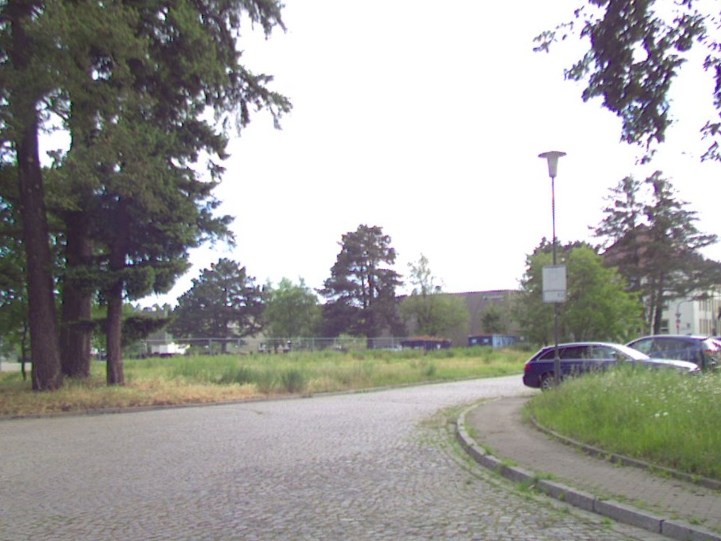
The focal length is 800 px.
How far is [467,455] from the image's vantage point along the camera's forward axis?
12.0 meters

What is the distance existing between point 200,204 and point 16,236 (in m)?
6.44

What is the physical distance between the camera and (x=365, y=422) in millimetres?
16524

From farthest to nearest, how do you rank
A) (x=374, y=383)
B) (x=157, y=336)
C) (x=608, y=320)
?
(x=608, y=320) → (x=374, y=383) → (x=157, y=336)

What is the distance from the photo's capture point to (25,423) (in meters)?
18.7

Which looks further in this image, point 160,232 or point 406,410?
point 160,232

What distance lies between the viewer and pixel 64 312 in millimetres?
24069

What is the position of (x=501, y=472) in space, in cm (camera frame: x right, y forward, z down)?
(172, 972, 241)

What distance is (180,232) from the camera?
22020mm

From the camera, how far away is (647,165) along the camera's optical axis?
8444 mm

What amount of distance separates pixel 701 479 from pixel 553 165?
393 inches

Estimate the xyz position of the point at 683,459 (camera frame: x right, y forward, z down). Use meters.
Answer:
(3.58, 8.93, 2.06)

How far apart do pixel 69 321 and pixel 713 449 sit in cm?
1964

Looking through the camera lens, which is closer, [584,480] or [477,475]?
[584,480]

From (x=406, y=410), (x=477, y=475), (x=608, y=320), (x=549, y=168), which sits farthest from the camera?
(x=608, y=320)

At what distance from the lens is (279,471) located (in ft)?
33.0

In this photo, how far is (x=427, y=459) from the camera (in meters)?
11.1

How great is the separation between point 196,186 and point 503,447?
11914mm

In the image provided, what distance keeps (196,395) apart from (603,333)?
59315 mm

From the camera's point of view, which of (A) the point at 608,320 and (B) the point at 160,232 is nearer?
(B) the point at 160,232

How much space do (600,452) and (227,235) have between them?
2154 cm

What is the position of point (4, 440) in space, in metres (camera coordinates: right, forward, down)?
(-6.52, 14.04, 3.01)

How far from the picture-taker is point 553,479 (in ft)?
29.8
